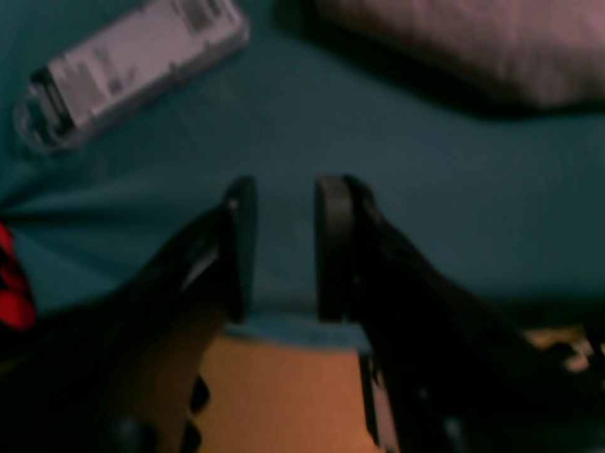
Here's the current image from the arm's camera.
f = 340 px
Say the depth of the spot at pixel (340, 137). (Unit: centimeters) Round it. Digits only.
19

Need depth of the spot at pixel (556, 119) from the camera. (Unit: centimeters) Round it. Digits only.
18

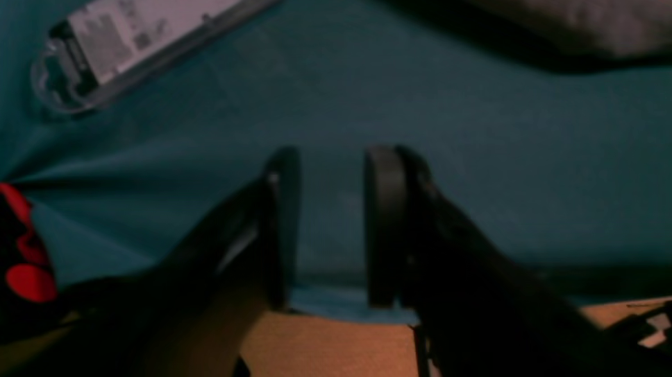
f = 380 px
Say the depth of the spot at pixel (293, 64). (Unit: centimeters) Round it. Digits only.
20

Need depth of the spot at pixel (137, 120) from the camera. (Unit: centimeters) Round it. Digits only.
21

